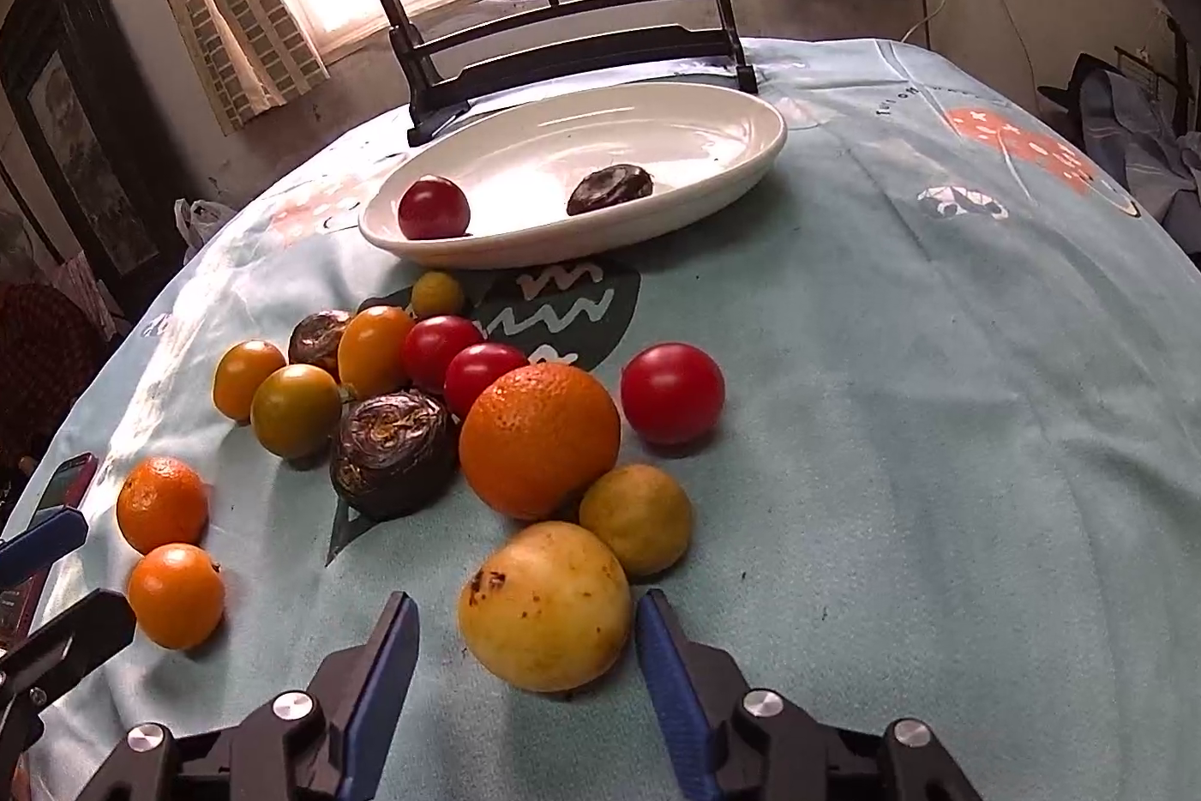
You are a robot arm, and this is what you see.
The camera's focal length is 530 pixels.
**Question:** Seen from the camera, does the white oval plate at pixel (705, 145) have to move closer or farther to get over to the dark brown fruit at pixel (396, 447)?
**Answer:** closer

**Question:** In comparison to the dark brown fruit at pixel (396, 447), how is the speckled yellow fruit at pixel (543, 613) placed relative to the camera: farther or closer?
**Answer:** closer

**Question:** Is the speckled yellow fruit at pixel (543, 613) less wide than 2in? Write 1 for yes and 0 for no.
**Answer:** 1

